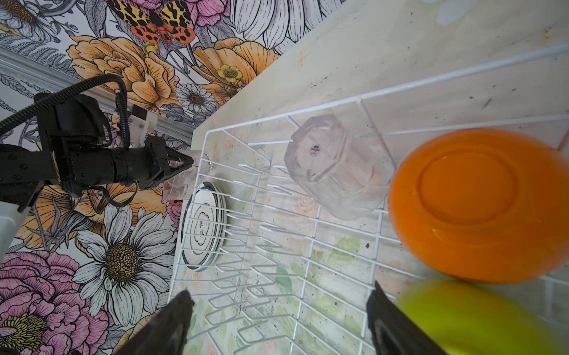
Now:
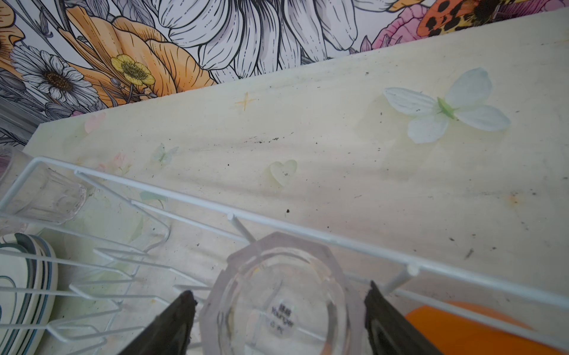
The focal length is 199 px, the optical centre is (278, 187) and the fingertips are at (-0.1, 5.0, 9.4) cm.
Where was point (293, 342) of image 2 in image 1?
[322, 155]
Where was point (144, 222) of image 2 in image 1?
[256, 163]
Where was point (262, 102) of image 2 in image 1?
[313, 54]
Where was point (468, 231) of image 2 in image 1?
[489, 85]
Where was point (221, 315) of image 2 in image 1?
[293, 158]
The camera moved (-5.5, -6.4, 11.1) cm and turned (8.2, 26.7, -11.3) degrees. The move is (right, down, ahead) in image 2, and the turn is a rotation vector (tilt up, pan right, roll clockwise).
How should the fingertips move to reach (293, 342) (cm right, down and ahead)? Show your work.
In image 1: (322, 155)
Lens distortion: small, but non-square pixels can throw off triangulation
Depth by eye ≈ 8.9 cm
Right of the camera ≈ 0.6 cm
Down from the camera ≈ 6.5 cm
From the fingertips = (right, down, depth) - fingertips = (0.6, 6.5, 8.9) - (-0.1, 5.0, 9.4) = (0.7, 1.5, -0.5) cm
If I closed now, would that point be between the fingertips? maybe
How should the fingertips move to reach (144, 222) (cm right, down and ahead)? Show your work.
In image 1: (256, 163)
Lens distortion: small, but non-square pixels can throw off triangulation
Depth by eye ≈ 26.4 cm
Right of the camera ≈ -17.8 cm
Down from the camera ≈ 4.2 cm
From the fingertips = (right, down, depth) - fingertips = (-17.8, 4.2, 26.4) - (-0.1, 5.0, 9.4) = (-17.7, -0.8, 17.0) cm
If I closed now, would that point be between the fingertips? no
